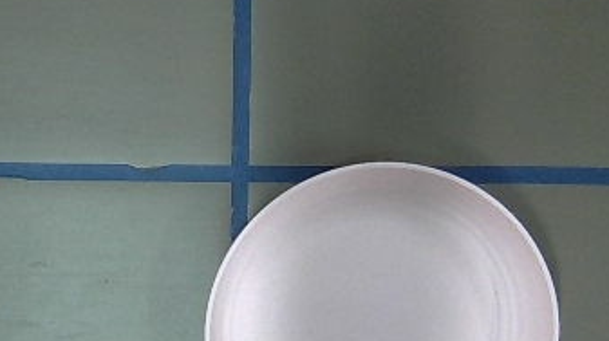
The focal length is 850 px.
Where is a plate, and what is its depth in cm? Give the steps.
Location: (384, 331)
Edge pixels: (205, 332), (559, 332)
Size in pixels = 559 - 205 = 354 px
Real size: about 19.8 cm
Depth = focal length * real size / size in pixels = 850 * 19.8 / 354 = 47.5 cm
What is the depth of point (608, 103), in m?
0.47
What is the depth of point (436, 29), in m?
0.47
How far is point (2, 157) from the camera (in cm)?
48.8
